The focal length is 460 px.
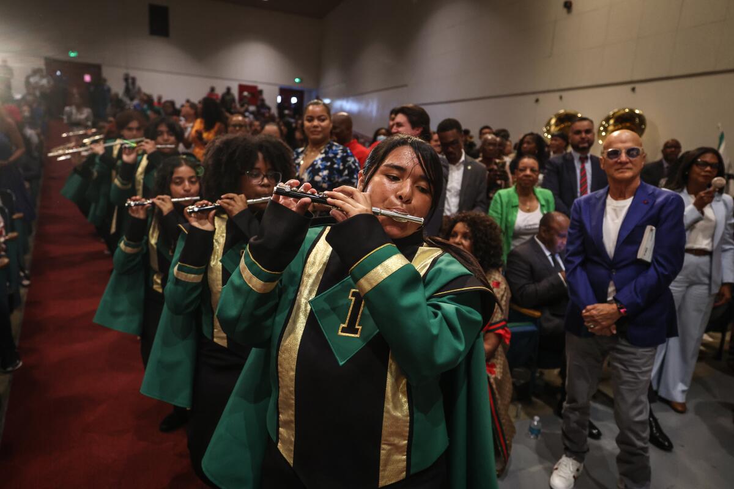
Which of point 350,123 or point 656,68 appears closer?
point 350,123

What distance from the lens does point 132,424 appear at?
2916 mm

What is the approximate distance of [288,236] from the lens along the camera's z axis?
3.61ft

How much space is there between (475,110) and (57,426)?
947 centimetres

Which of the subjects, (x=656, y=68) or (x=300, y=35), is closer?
(x=656, y=68)

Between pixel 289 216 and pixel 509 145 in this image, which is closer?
pixel 289 216

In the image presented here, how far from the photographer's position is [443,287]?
3.61 ft

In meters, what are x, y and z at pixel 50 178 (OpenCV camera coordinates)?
(-6.33, -1.33, 9.27)

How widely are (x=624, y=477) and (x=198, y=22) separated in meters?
20.0

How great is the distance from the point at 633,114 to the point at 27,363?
7.50 meters

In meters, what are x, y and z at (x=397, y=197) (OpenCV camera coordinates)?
(0.08, -0.12, 1.16)

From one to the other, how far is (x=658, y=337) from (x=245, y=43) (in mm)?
19840

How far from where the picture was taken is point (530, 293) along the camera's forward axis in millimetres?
3174

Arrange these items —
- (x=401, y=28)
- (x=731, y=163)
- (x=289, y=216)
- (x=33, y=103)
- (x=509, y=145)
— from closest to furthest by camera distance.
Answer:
1. (x=289, y=216)
2. (x=731, y=163)
3. (x=509, y=145)
4. (x=33, y=103)
5. (x=401, y=28)

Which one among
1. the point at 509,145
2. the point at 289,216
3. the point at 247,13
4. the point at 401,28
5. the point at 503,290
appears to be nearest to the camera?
the point at 289,216

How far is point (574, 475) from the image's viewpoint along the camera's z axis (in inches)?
101

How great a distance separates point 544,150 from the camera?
6023 mm

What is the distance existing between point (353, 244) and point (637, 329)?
1939 millimetres

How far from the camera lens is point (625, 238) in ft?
7.60

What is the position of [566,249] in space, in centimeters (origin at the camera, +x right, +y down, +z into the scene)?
(110, 3, 257)

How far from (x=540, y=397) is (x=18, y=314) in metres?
4.71

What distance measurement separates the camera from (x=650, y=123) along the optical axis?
21.1ft

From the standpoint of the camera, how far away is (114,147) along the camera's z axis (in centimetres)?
454
